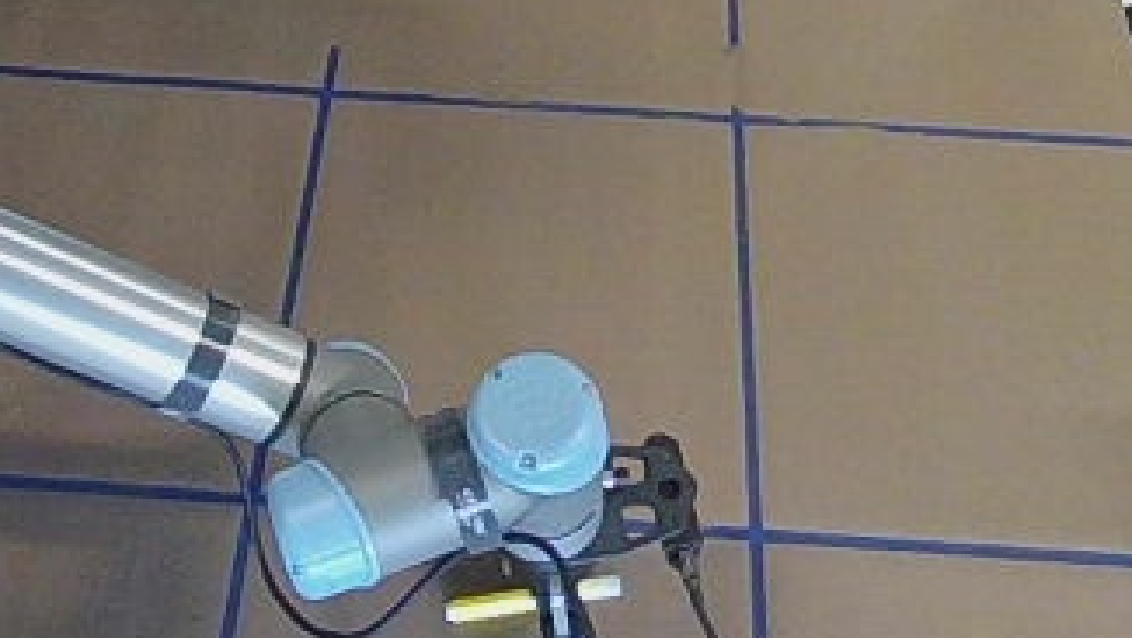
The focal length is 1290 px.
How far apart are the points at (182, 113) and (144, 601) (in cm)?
45.8
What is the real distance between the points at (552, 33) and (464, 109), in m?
0.13
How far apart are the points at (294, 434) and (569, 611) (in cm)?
22.6
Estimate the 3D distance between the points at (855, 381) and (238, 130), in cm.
60.4
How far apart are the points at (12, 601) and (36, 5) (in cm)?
60.3
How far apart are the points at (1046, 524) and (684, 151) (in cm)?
43.8
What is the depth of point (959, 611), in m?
0.97
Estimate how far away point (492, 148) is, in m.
1.22
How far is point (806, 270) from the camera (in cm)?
114.6
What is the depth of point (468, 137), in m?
1.23
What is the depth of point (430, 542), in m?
0.71
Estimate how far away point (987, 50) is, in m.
1.29
